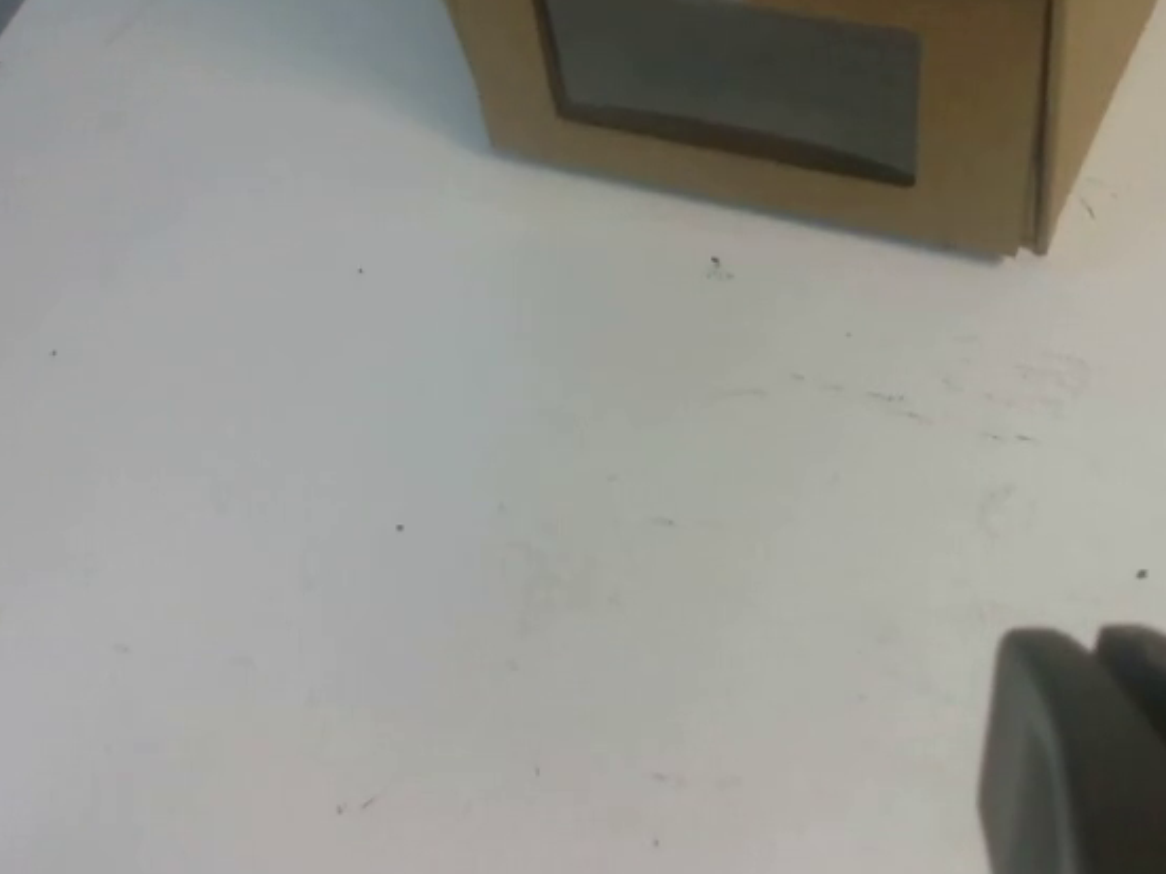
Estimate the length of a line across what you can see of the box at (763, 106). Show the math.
Actual size ≈ 27.7 cm
Endpoints: (483, 106), (1105, 106)
Size in the image = 1105 - 483 = 622 px
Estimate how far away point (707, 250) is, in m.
0.600
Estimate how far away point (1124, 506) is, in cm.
48.8
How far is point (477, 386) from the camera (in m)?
0.585
